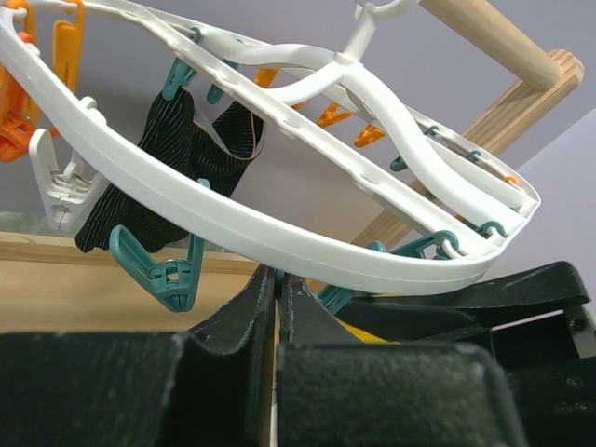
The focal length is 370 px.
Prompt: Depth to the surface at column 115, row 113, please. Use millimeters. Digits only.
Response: 483

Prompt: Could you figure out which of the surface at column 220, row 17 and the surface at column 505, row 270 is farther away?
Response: surface at column 505, row 270

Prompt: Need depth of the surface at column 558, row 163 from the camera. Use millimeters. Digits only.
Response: 817

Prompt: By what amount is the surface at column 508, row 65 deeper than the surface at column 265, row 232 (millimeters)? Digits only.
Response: 218

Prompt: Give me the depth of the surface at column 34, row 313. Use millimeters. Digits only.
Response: 496

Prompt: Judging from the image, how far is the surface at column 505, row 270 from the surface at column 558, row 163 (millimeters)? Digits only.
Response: 273

